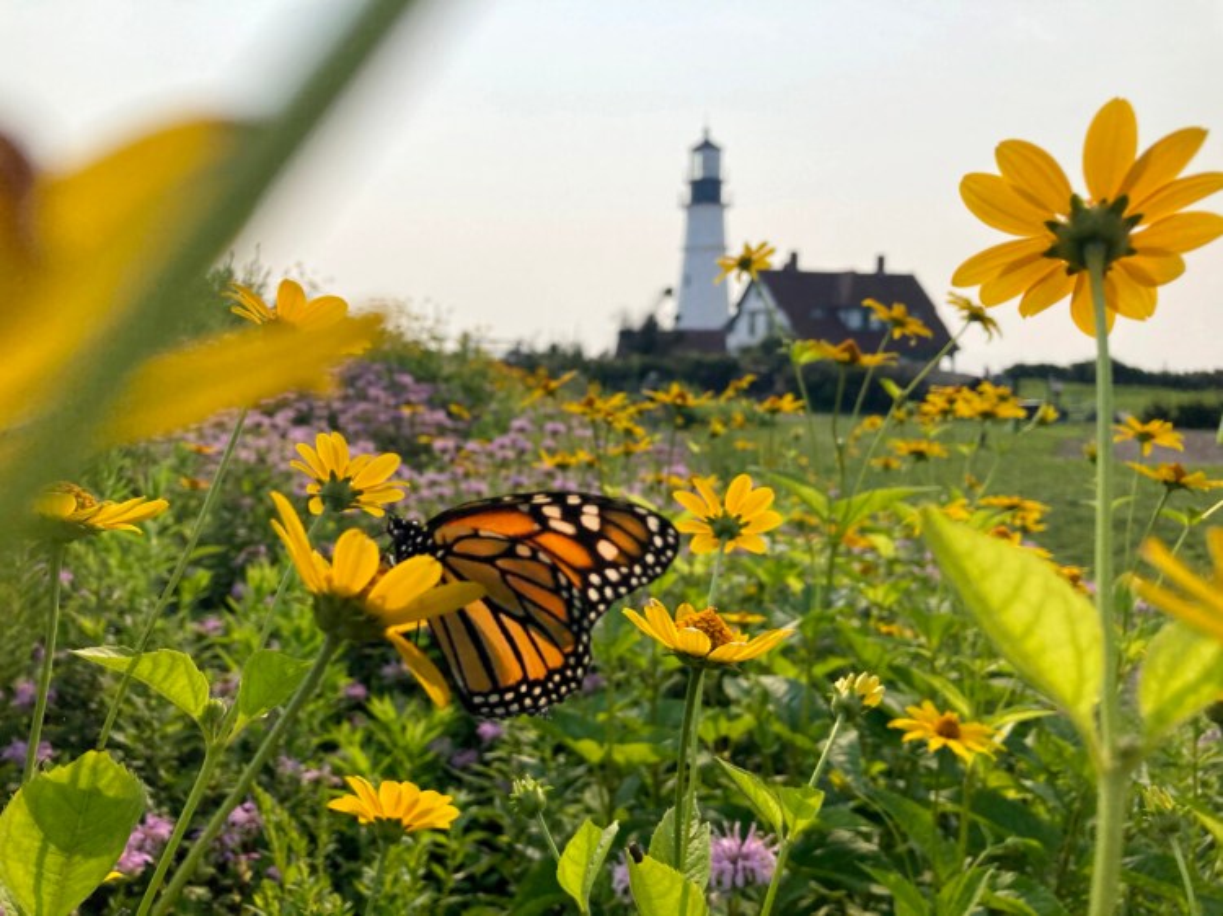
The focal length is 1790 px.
Measured point to point, the green stem located at (x=173, y=579) and the yellow flower located at (x=367, y=582) are 11.3 centimeters apart.
The distance of point (x=22, y=178) from point (x=359, y=607) is about 28.0 centimeters.
The yellow flower located at (x=367, y=582) appears at a camera distance of 53.1 centimeters.
The photo places the green stem located at (x=173, y=579) at a depth of 61.3 centimeters.
The depth at point (x=359, y=607) is 53.0 centimeters.
From the viewpoint of this photo, point (x=22, y=178) is 26.3 centimeters away.
